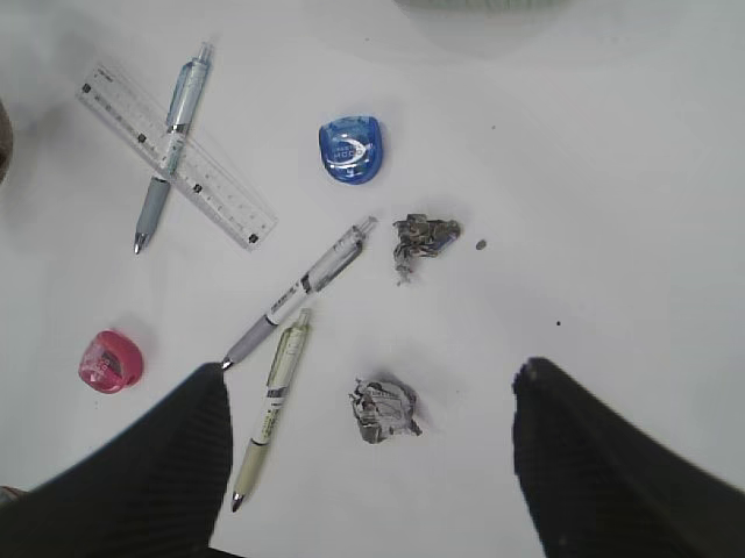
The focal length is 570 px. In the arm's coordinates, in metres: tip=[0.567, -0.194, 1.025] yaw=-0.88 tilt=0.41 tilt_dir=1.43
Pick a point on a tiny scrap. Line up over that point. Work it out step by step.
Tiny scrap: at (423, 237)
Spot straight below the gripper: (470, 251)
Gap right in the image: about -0.026 m
Gap up in the image: about 0.010 m
Image right, in the arm's axes = (cos(yaw), sin(yaw)) = (cos(-0.88), sin(-0.88)) = (0.637, -0.771)
Image up, in the arm's axes = (-sin(yaw), cos(yaw)) = (0.771, 0.637)
Move = gap right * image right + gap up * image up = -0.026 * (0.637, -0.771) + 0.010 * (0.771, 0.637) = (-0.009, 0.026) m
New position = tip + move = (0.567, -0.194) + (-0.009, 0.026) = (0.558, -0.168) m
Distance to move = sqrt((-0.009)^2 + 0.026^2) = 0.028 m
Lined up before moving (within 0.02 m)? 0.028 >= 0.02, so no
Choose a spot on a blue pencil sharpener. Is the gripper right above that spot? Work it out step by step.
Blue pencil sharpener: at (350, 140)
Spot straight below the gripper: (470, 251)
Gap right in the image: about -0.071 m
Gap up in the image: about 0.068 m
Image right, in the arm's axes = (cos(yaw), sin(yaw)) = (cos(-0.88), sin(-0.88)) = (0.637, -0.771)
Image up, in the arm's axes = (-sin(yaw), cos(yaw)) = (0.771, 0.637)
Move = gap right * image right + gap up * image up = -0.071 * (0.637, -0.771) + 0.068 * (0.771, 0.637) = (0.007, 0.098) m
New position = tip + move = (0.567, -0.194) + (0.007, 0.098) = (0.574, -0.096) m
Distance to move = sqrt(0.007^2 + 0.098^2) = 0.098 m
Lined up (within 0.02 m)? 0.098 >= 0.02, so no
